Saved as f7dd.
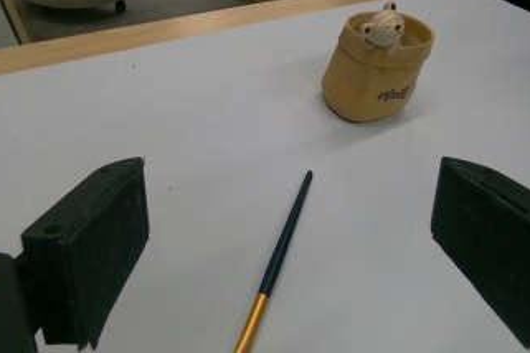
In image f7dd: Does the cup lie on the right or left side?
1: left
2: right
2

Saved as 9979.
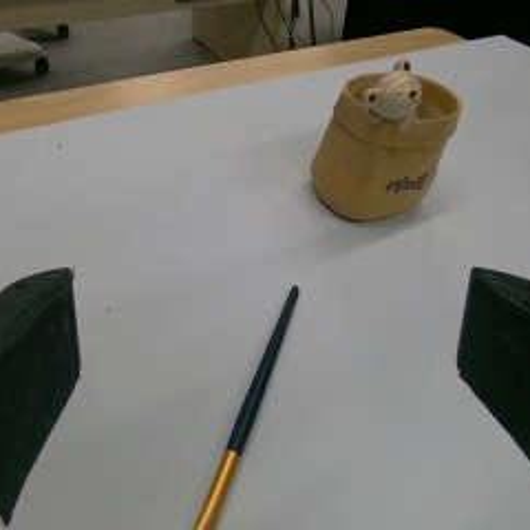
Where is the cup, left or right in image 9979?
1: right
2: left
1

